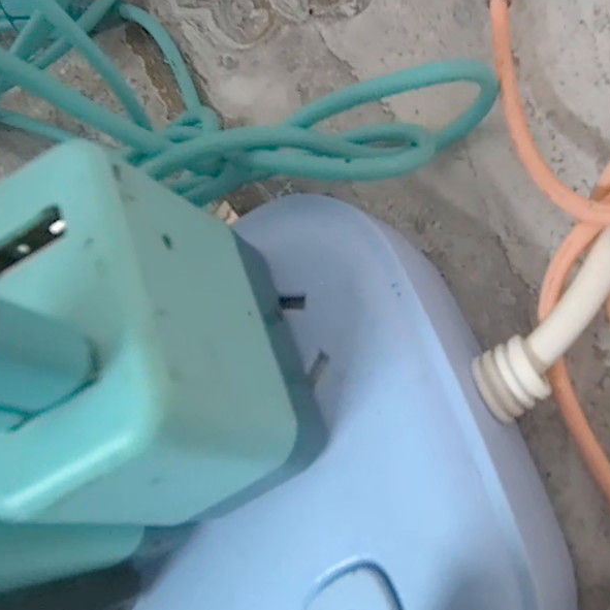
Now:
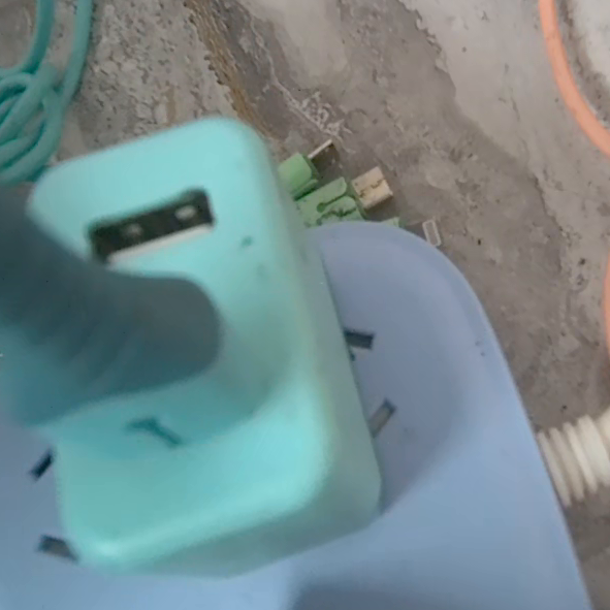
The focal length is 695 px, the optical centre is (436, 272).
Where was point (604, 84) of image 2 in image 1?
[557, 122]
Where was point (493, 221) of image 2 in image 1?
[462, 287]
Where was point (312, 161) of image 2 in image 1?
hidden
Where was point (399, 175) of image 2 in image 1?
hidden
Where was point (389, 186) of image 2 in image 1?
hidden
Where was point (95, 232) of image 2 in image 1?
moved
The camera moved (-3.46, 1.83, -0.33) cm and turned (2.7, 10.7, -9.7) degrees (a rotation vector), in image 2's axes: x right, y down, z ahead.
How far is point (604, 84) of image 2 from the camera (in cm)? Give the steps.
Match in image 1: (557, 122)
Lens distortion: small, but non-square pixels can throw off triangulation
Estimated depth ~ 15.1 cm
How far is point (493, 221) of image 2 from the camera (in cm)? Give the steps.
Match in image 1: (462, 287)
Lens distortion: small
Corrected for the turn = (462, 287) rotated by (-2.7, -10.7, 9.7) degrees = (326, 313)
Shift in x = 326 - 493 = -167 px
Pixels from centre = 326 - 436 = -110 px
Depth = (focal length * move right - pixels from centre * move ahead) / shift = (695 * (-3.46) - (-110) * (-0.33)) / (-167) = (-2404.7 - 36.3) / (-167) = -2441 / (-167) = 14.6 cm
